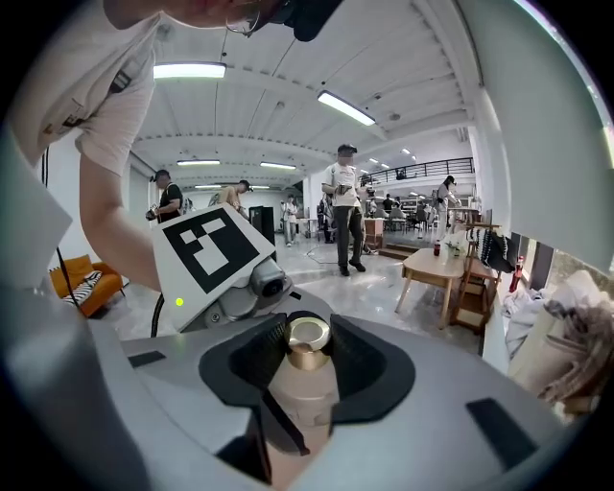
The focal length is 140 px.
- Any wooden table in view?
- yep
